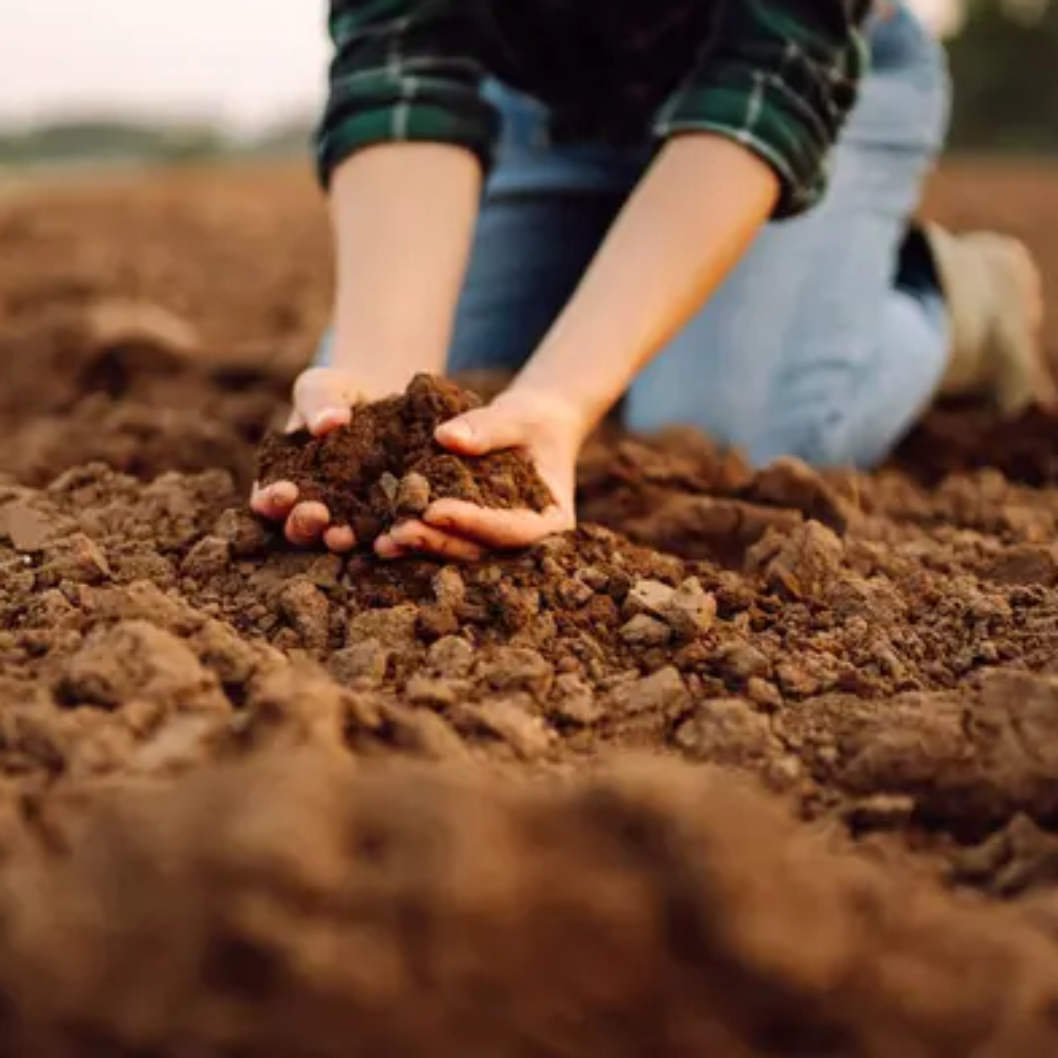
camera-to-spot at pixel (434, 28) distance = 1.63 metres
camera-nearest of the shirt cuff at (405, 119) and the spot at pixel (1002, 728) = the spot at pixel (1002, 728)
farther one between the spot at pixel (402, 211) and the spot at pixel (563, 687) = the spot at pixel (402, 211)
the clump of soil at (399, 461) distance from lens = 1.37 metres
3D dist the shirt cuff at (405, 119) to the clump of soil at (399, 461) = 0.30 metres
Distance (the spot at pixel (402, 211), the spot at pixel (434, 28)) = 0.16 metres
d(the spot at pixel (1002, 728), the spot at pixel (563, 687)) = 0.23 metres
